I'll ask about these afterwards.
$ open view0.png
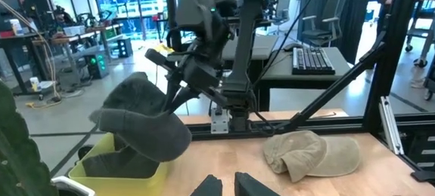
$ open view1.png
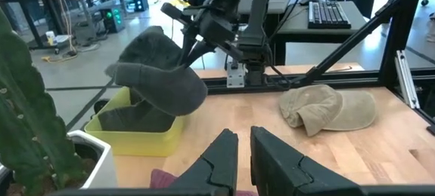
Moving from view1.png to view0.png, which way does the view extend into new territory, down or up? up
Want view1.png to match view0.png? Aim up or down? up
